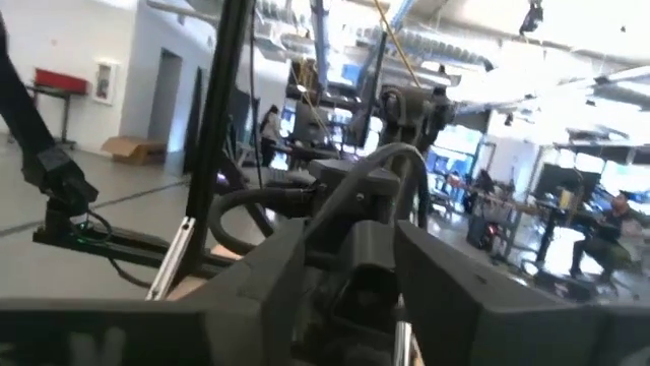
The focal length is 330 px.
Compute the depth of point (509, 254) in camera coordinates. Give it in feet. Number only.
15

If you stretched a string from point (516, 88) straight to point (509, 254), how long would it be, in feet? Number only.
8

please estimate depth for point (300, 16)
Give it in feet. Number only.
14

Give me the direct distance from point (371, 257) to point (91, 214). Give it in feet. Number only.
2

